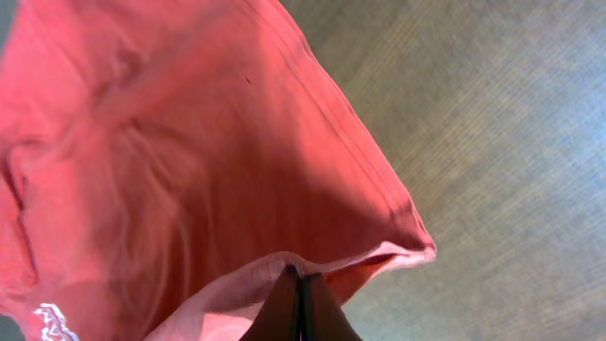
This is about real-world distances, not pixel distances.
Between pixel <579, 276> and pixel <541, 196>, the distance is 4.5 centimeters.
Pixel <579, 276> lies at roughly 15.3 centimeters from the camera.
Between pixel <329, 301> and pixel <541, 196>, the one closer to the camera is pixel <329, 301>.
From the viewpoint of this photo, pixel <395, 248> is 18.1 centimeters away.
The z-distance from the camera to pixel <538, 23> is 13.5 centimeters.
